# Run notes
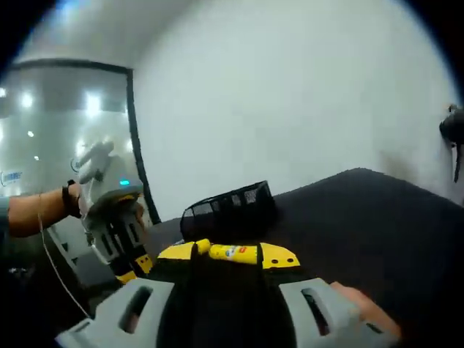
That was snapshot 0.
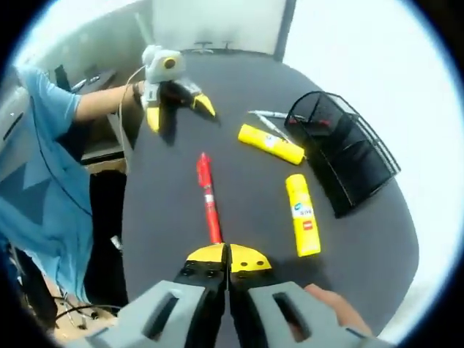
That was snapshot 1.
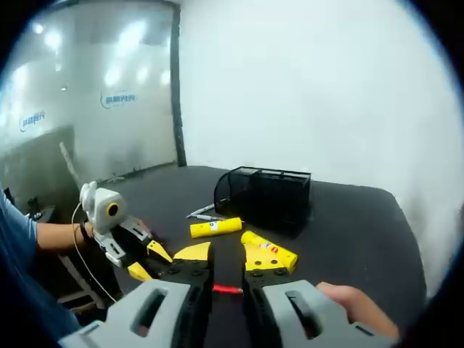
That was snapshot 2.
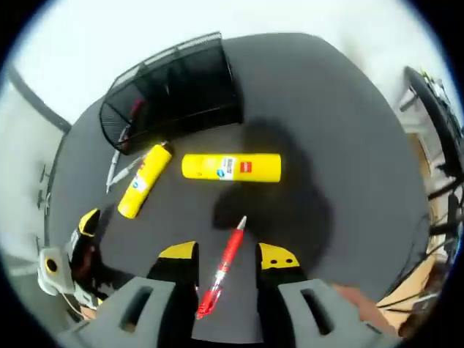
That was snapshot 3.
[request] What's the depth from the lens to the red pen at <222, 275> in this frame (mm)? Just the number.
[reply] 143
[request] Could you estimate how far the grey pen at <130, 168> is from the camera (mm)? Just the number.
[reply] 220
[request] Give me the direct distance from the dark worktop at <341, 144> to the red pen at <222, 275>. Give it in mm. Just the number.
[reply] 221
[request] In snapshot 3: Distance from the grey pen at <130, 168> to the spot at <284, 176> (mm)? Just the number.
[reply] 238
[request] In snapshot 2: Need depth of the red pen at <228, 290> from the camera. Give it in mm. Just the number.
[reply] 179
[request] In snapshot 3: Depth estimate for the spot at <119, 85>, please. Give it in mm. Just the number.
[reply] 180
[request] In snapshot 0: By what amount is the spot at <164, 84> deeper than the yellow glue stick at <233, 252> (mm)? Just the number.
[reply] 643
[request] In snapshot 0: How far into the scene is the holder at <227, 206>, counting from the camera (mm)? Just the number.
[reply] 406
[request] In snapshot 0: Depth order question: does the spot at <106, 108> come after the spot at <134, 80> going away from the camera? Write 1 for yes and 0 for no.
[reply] 0
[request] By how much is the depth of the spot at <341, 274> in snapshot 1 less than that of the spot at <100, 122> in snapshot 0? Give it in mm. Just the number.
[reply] 641
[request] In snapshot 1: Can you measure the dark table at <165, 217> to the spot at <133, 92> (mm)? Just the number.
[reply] 333
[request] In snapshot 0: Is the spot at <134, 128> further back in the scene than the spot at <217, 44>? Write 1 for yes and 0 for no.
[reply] 1
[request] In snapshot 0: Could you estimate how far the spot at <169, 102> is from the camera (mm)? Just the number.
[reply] 854
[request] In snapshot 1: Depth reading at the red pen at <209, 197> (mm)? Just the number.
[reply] 193
